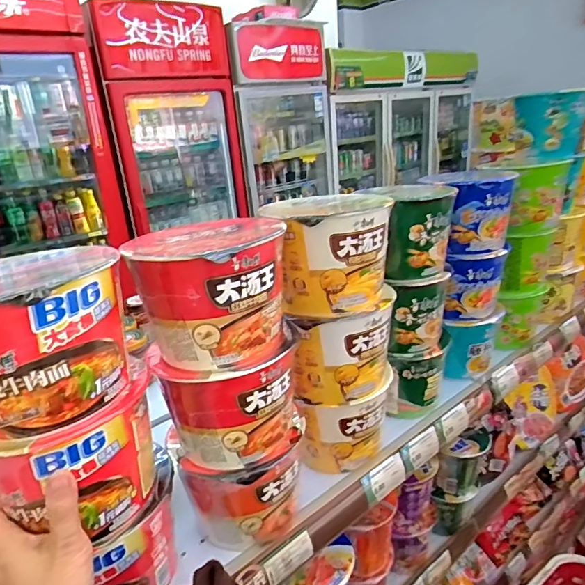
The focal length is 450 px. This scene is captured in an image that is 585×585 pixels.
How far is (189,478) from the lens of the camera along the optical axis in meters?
0.45

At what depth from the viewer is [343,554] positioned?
1.833 ft

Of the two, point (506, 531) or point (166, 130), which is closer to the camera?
point (506, 531)

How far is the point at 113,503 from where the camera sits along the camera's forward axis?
36.1 cm

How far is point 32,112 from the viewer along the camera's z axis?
2.03 meters

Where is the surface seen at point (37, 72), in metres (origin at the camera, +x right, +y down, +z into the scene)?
(-1.126, -0.973, 1.987)

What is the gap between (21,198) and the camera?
214.8cm

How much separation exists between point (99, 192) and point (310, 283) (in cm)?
213.4

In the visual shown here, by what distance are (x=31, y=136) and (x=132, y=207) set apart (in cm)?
53.5

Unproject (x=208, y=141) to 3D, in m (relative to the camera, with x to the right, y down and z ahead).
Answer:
(-0.487, -0.875, 2.618)

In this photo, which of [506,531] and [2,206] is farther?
[2,206]

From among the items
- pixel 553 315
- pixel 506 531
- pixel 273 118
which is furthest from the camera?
pixel 273 118

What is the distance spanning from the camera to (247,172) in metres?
2.66

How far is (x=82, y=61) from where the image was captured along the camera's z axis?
198.2 centimetres

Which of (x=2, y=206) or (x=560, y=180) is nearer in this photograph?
(x=560, y=180)

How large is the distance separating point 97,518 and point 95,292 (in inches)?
7.09

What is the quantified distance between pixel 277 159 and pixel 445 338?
2394 millimetres

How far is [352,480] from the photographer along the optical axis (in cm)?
54.3

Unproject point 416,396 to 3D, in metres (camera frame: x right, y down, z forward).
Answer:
(0.174, 0.146, 0.642)

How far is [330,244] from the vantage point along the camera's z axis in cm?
44.2

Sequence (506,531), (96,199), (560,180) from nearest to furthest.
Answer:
(560,180) → (506,531) → (96,199)

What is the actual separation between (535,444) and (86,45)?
7.415 feet

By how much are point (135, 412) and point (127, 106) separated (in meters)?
2.18
